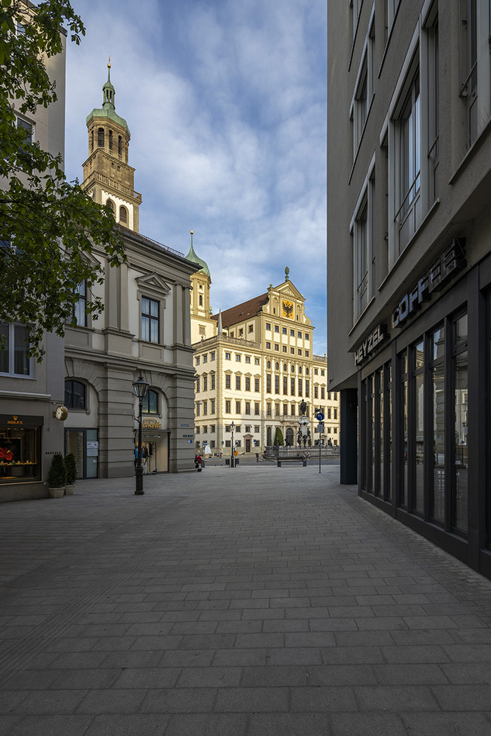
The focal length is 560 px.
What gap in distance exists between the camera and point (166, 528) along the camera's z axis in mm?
11399

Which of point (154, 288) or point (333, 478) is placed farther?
point (154, 288)

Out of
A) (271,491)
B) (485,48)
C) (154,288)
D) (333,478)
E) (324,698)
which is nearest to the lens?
(324,698)

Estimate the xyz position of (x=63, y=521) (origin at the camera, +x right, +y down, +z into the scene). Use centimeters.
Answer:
(-405, 341, 1259)

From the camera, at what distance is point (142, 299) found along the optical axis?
97.0 feet

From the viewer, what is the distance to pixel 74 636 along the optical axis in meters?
5.23

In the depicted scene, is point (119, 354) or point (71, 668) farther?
point (119, 354)

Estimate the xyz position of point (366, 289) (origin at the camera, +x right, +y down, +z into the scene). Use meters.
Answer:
(3.35, -2.17, 15.35)

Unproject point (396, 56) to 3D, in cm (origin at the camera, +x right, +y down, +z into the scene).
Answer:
(301, -621, 1088)

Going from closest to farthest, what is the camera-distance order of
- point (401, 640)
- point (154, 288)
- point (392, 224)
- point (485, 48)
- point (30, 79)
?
1. point (401, 640)
2. point (485, 48)
3. point (30, 79)
4. point (392, 224)
5. point (154, 288)

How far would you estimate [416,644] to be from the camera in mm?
4726

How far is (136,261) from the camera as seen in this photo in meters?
29.3

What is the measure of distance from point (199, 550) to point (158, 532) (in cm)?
213

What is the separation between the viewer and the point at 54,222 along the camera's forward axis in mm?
8735

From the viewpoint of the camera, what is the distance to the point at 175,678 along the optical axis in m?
4.21

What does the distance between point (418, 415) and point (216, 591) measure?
17.9ft

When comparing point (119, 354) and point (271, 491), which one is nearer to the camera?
point (271, 491)

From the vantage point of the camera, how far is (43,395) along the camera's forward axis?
18.4 metres

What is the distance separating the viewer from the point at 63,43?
20869 mm

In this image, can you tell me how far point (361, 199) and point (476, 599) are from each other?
474 inches

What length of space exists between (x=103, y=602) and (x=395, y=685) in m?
3.46

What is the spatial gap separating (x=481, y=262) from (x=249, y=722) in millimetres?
5659

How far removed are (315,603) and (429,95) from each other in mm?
7750
